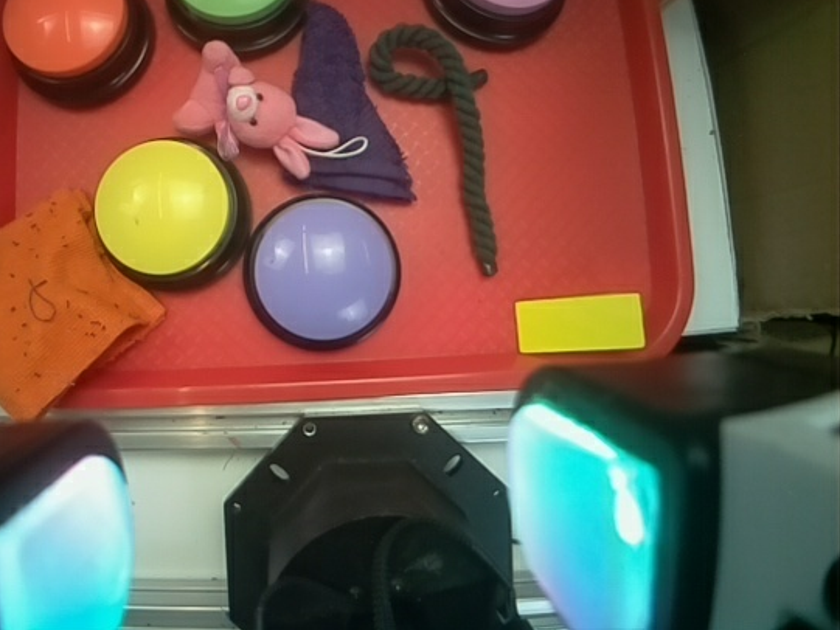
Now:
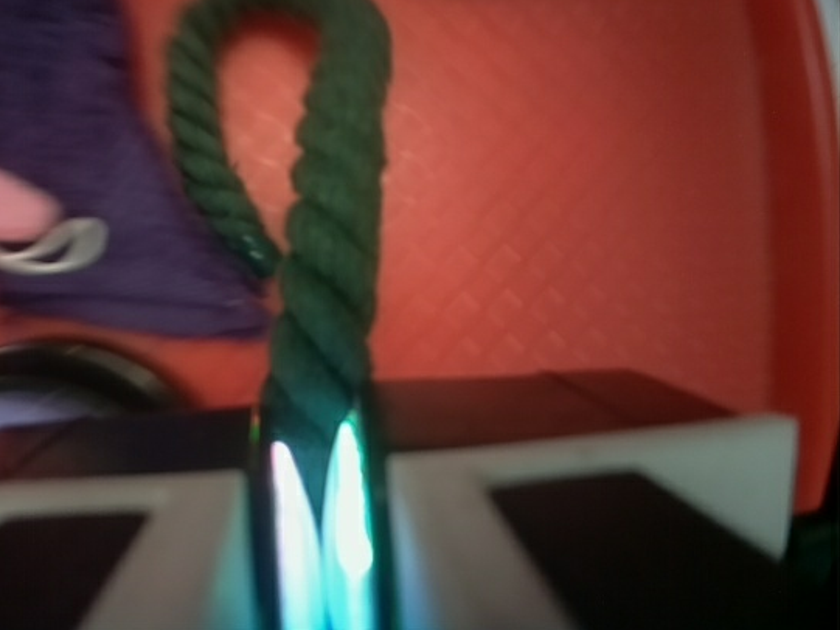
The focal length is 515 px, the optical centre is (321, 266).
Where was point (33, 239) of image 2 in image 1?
[332, 147]
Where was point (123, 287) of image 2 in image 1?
[364, 168]
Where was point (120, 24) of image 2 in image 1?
[358, 66]
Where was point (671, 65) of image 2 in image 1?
[587, 87]
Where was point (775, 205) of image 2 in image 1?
[639, 149]
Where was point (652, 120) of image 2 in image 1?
[578, 111]
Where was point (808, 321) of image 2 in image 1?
[658, 201]
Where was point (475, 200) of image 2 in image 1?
[501, 143]
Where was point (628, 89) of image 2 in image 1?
[567, 97]
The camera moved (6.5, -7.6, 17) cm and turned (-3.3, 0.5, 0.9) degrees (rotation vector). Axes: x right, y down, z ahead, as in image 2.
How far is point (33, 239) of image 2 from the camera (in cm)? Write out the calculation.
Same point in image 1: (332, 147)
Lens distortion: small
Without the rotation = (332, 147) rotated by (3.3, -0.5, -0.9) degrees = (326, 115)
Parallax in x = 326 − 33 = 293 px
Pixels from centre = 326 − 321 = 5 px
Depth = (focal length × move right − pixels from centre × move ahead) / parallax = (515 × 6.5 − 5 × 17) / 293 = (3347.5 − 85) / 293 = 3262.5 / 293 = 11.1 cm
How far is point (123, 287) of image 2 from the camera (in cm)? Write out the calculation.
Same point in image 1: (364, 168)
Lens distortion: small
Without the rotation = (364, 168) rotated by (3.3, -0.5, -0.9) degrees = (358, 136)
Parallax in x = 358 − 123 = 235 px
Pixels from centre = 358 − 321 = 37 px
Depth = (focal length × move right − pixels from centre × move ahead) / parallax = (515 × 6.5 − 37 × 17) / 235 = (3347.5 − 629) / 235 = 2718.5 / 235 = 11.6 cm
